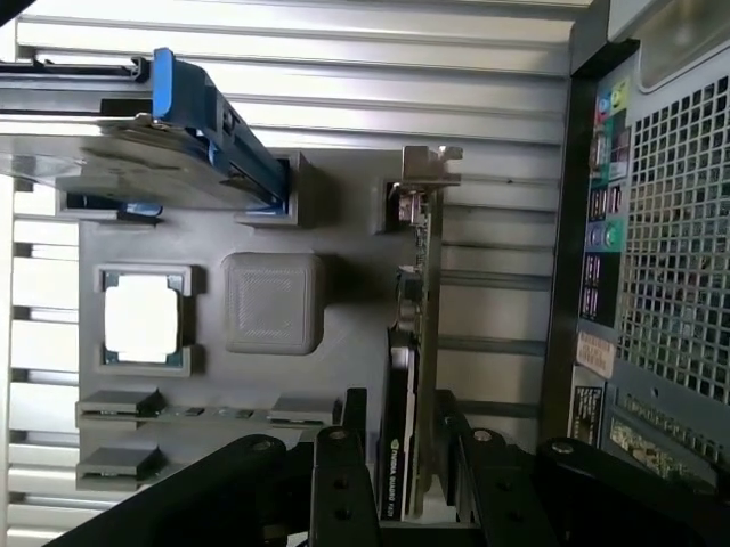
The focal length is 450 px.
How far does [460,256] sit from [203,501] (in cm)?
21.5

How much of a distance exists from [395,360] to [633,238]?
123 mm

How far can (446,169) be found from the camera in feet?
0.468

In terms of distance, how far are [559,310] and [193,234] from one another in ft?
0.714

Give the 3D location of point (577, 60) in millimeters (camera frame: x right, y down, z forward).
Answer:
(115, -117, 238)

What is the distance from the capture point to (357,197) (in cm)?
26.5

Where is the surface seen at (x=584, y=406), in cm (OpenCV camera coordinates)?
(12.6, 7.3, 25.5)

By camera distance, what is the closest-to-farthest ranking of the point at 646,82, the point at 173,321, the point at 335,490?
1. the point at 335,490
2. the point at 646,82
3. the point at 173,321

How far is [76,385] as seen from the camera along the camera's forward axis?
0.281 m

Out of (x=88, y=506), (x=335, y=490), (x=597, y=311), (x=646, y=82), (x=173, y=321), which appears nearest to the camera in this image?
(x=335, y=490)

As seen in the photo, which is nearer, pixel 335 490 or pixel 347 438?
pixel 335 490

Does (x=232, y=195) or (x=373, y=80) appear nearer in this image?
(x=232, y=195)

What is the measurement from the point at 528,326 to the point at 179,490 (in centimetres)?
23.1

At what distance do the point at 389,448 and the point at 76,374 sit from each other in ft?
0.694

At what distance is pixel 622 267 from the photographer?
8.37 inches

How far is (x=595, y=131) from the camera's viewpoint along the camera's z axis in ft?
0.791

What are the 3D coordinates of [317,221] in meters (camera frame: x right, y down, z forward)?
(-0.027, -0.034, 0.266)

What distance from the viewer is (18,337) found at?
28.1cm

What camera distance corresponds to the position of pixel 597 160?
0.776 feet

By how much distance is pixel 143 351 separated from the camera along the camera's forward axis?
0.257 metres

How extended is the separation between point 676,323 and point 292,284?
14.9cm

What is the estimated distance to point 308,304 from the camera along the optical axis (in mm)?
127

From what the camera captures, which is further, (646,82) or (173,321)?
(173,321)
